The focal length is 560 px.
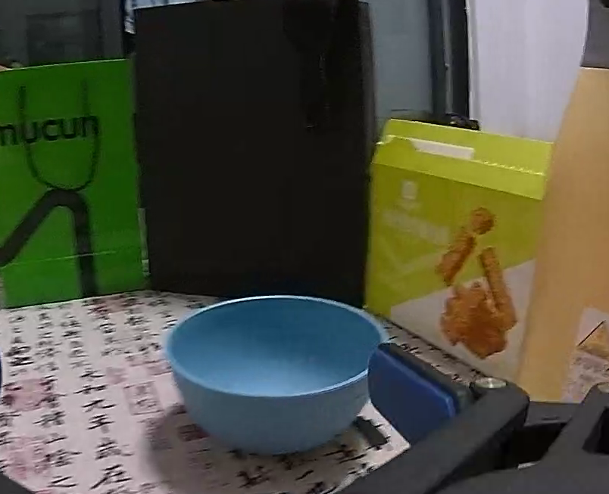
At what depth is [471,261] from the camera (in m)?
0.474

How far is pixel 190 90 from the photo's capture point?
589 millimetres

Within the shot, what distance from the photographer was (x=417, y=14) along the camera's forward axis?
2607 millimetres

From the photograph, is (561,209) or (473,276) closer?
(561,209)

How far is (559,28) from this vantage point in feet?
8.233

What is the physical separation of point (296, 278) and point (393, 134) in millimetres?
191

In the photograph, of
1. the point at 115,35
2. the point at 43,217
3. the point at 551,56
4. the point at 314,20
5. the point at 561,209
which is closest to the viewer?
the point at 561,209

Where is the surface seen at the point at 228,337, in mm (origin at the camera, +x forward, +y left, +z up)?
(444, 59, -73)

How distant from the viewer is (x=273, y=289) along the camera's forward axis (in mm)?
636

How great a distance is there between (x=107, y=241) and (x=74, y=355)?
0.588 ft

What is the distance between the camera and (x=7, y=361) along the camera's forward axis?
47.8 cm

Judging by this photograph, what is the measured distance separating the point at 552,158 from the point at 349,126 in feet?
0.826

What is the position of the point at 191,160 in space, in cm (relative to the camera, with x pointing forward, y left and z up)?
(61.2, 12.4, 9.6)

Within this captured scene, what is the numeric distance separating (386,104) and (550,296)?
7.989ft

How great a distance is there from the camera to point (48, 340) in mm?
528

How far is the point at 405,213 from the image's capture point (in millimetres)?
541

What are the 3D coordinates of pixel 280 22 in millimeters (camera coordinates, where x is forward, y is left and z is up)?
(550, 18, 230)

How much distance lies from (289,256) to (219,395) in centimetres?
31.0

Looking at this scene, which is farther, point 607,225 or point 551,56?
point 551,56

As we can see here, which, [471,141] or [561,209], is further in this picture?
[471,141]

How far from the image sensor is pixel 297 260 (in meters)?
0.620

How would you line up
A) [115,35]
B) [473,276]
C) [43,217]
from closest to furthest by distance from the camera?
[473,276] < [43,217] < [115,35]

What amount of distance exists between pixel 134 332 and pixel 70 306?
0.377ft
